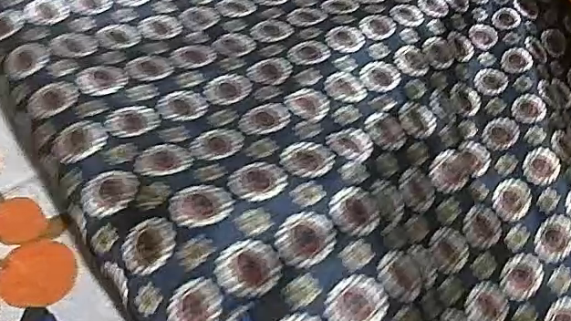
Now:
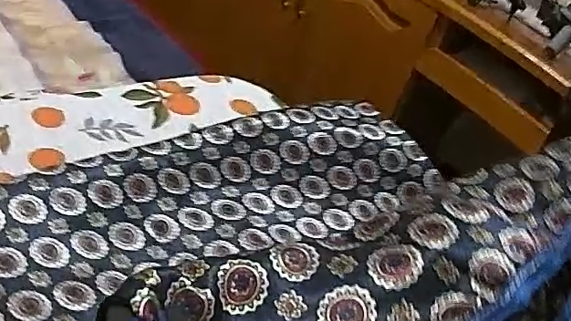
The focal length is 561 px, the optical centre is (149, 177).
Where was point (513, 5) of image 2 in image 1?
out of view
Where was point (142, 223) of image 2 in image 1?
[214, 6]
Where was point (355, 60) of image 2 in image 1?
out of view
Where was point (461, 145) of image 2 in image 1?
hidden
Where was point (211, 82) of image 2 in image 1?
out of view
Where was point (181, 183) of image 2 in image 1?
out of view
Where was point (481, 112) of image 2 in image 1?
out of view
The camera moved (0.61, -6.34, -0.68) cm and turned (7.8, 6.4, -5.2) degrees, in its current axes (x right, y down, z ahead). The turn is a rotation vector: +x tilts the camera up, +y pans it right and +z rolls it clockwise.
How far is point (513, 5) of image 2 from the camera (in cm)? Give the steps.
Same point in image 1: out of view, so can't triangulate
Depth by eye ≈ 110.5 cm
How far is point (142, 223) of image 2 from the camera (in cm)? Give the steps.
Same point in image 1: (214, 6)
Lens distortion: too large to triangulate
Depth by eye ≈ 25.9 cm
